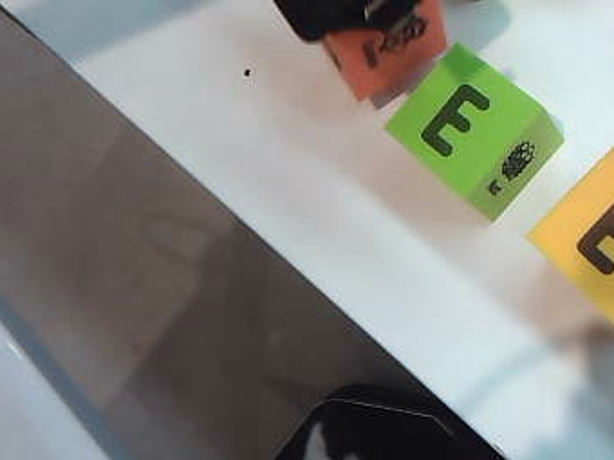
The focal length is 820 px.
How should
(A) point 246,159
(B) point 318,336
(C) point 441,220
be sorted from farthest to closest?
(B) point 318,336, (A) point 246,159, (C) point 441,220

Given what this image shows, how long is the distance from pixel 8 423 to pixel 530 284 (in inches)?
11.71

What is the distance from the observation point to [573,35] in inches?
14.59

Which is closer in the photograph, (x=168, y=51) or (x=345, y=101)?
(x=345, y=101)

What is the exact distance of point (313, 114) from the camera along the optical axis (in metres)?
0.429

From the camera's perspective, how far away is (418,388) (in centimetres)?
112.5

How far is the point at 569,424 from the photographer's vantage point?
0.342 m

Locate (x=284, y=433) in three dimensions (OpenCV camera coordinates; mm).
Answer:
(-31, 299, 1249)

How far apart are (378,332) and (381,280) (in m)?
0.025

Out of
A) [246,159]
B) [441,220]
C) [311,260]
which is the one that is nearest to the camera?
[441,220]

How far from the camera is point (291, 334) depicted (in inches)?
50.08

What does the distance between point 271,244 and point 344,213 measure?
0.043m

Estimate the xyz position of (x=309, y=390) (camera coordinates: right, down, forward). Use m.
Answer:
(0.006, 0.236, 1.241)

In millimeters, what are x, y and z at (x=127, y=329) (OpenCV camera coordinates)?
(-291, 161, 1417)

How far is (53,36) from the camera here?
525 mm

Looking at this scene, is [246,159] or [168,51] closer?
[246,159]

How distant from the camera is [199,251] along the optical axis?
54.31 inches

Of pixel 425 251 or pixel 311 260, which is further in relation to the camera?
pixel 311 260

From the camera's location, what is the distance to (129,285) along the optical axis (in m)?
1.431

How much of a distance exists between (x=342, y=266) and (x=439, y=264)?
0.050m

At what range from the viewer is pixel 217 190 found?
44.8cm

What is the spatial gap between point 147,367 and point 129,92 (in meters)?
0.955

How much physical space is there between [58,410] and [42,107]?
1.234 metres
